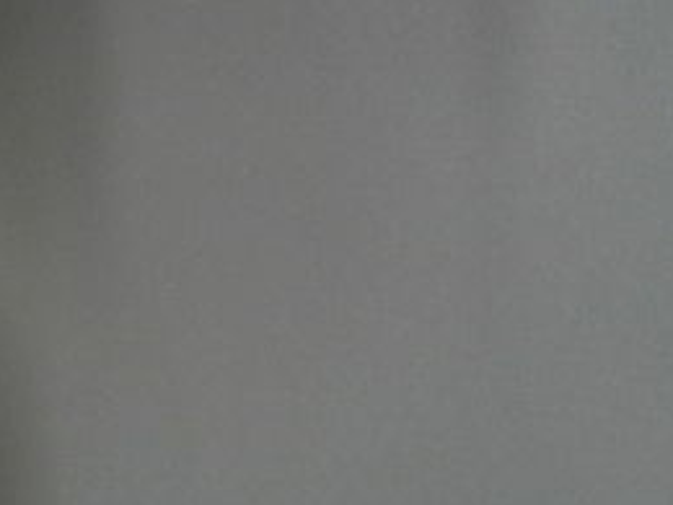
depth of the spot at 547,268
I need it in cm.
approximately 36.7 cm
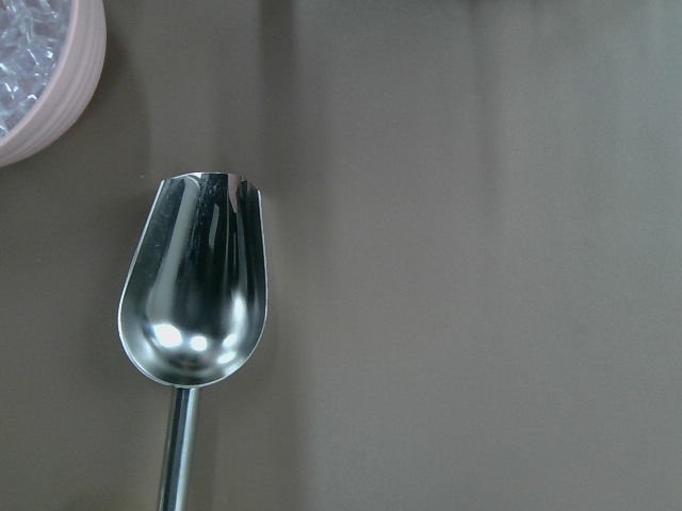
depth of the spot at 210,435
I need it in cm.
approximately 36.8 cm
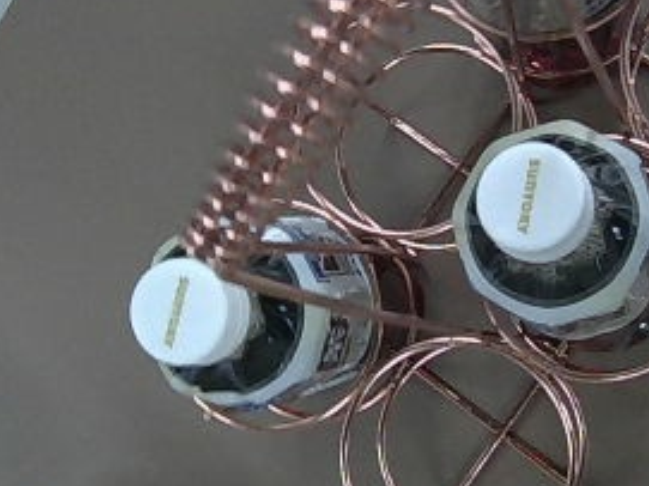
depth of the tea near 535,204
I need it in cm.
approximately 27.6 cm
